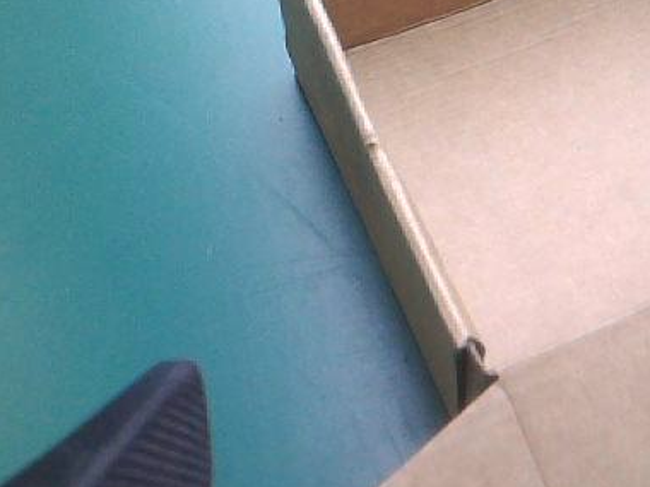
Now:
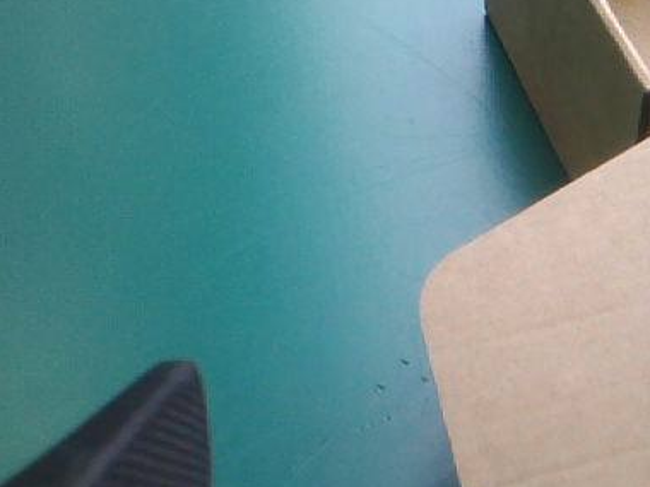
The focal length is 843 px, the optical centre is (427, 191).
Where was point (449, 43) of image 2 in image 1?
[256, 124]
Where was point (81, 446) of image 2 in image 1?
on the gripper
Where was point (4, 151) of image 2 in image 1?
out of view
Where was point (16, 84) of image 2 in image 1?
out of view
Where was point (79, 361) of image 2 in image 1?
out of view
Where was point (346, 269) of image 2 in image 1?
out of view
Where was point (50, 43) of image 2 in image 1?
out of view
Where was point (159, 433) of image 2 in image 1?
on the gripper
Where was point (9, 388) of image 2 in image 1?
out of view
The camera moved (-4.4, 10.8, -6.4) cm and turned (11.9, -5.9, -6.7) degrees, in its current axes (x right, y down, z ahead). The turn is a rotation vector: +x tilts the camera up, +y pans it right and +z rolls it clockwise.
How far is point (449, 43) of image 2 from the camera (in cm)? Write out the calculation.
Match in image 1: (256, 124)
Lens distortion: small
Without the rotation = (256, 124) rotated by (-11.9, 5.9, 6.7) degrees = (343, 285)
Shift in y = 285 - 43 = 242 px
Pixels from centre = 285 - 191 = 94 px
Depth = (focal length · move down - pixels from centre · move ahead) / shift = (843 · 10.8 - 94 · (-6.4)) / 242 = (9104.4 - (-601.6)) / 242 = 9706 / 242 = 40.1 cm
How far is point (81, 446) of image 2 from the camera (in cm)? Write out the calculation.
Match in image 1: it moves with the camera, so can't triangulate
Estimated depth ≈ 9.2 cm
